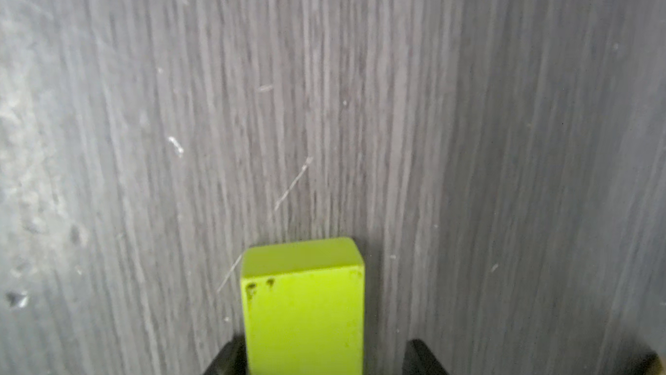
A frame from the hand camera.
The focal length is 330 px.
- the lime block at (304, 319) above/below tool axis (wrist cam): 1.0 inches up.
